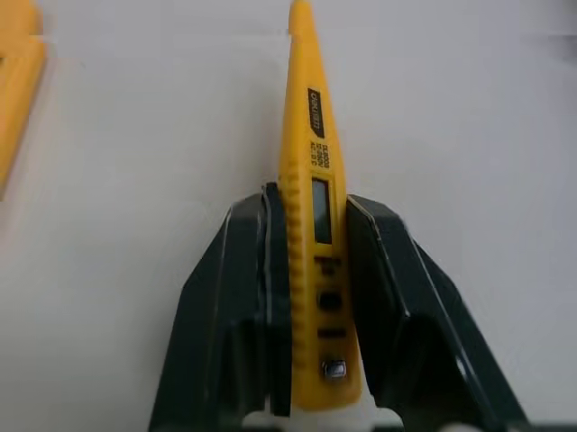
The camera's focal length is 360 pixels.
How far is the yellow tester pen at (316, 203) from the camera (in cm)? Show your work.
True size ≈ 1.5 cm
Opposite edges: (283, 206), (346, 202)
Size in the image = √((346 - 283)² + (206 - 202)²) = 63 px
Distance from the camera = focal length · true size / size in the image = 360 · 1.5 / 63 = 8.6 cm
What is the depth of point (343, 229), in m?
0.08
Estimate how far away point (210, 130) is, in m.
0.12
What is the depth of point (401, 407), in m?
0.07
